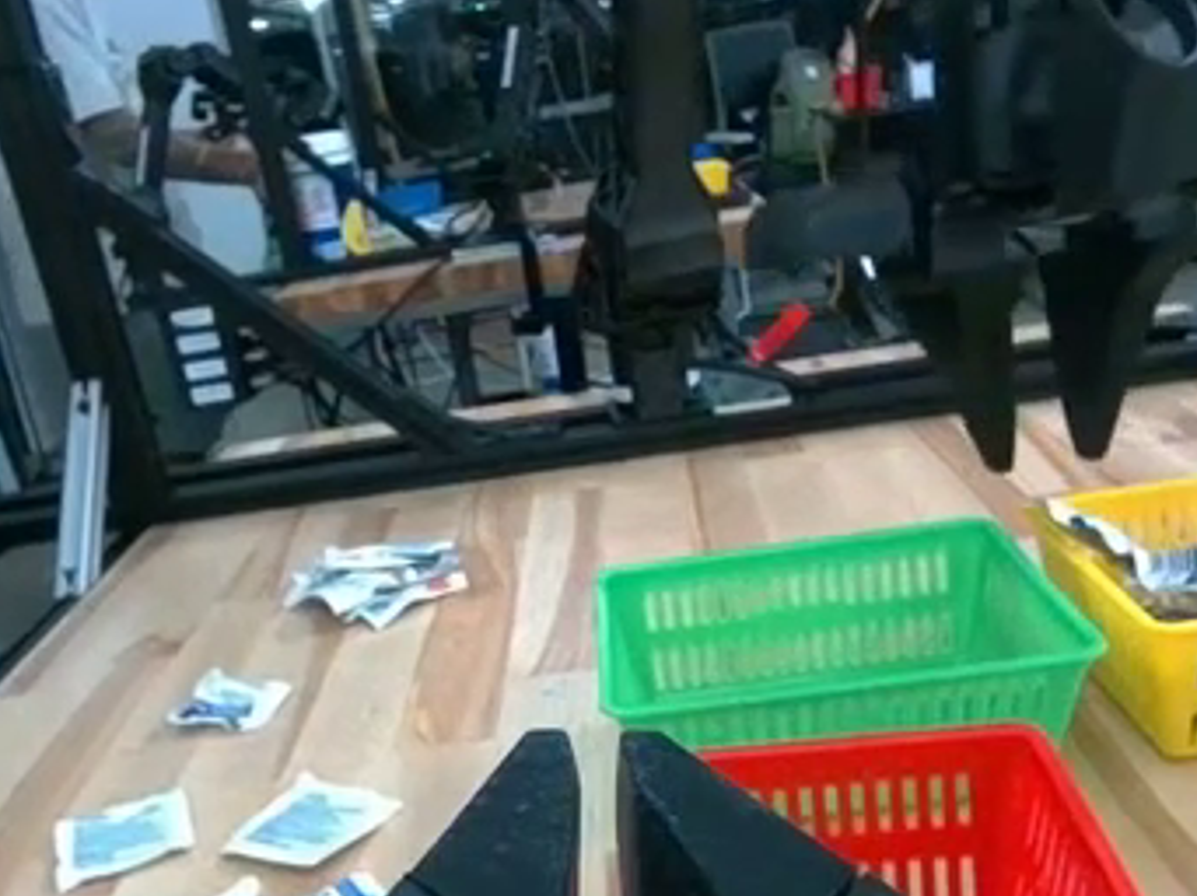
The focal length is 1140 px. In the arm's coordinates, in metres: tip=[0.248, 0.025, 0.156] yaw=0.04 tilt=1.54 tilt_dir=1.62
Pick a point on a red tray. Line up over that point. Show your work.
Red tray: at (988, 894)
Spot straight below the gripper: below the image
Error right in the image ≈ 0.087 m
Error up in the image ≈ 0.159 m
Image right, in the arm's axes = (cos(yaw), sin(yaw)) = (cos(0.04), sin(0.04)) = (0.999, 0.040)
Image up, in the arm's axes = (-sin(yaw), cos(yaw)) = (-0.040, 0.999)
Move = error right × image right + error up × image up = 0.087 × (0.999, 0.040) + 0.159 × (-0.040, 0.999) = (0.081, 0.162) m
Goal = tip + move = (0.248, 0.025) + (0.081, 0.162) = (0.329, 0.187) m
Distance to move = √(0.081² + 0.162²) = 0.181 m
Lined up before moving (within 0.02 m)? 0.181 ≥ 0.02, so no
